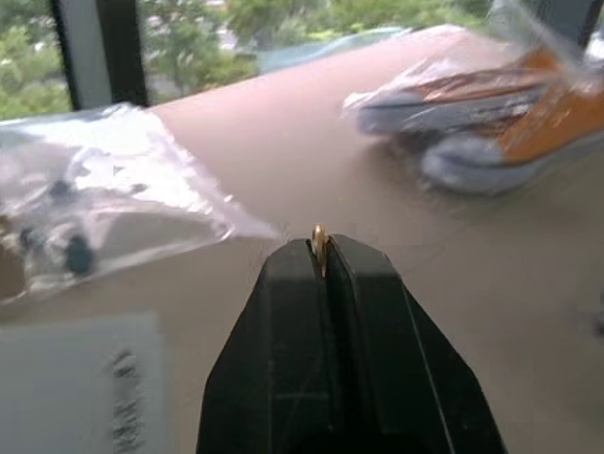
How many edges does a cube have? 12 edges
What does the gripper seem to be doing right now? Holding a small gold-coloured item
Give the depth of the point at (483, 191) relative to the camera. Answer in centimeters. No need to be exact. 56 centimeters
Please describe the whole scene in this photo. A black gripper reaches in from the bottom of the view over a plain brownish surface, with a small gold-coloured item at its tip. Clear plastic bags lie on the left and at the upper right, the right one holding orange and grey items that look like shoes. Greenery shows through windows at the back.
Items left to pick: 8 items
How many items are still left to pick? 8 items
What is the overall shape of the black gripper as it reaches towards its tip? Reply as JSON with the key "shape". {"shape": "tapered"}
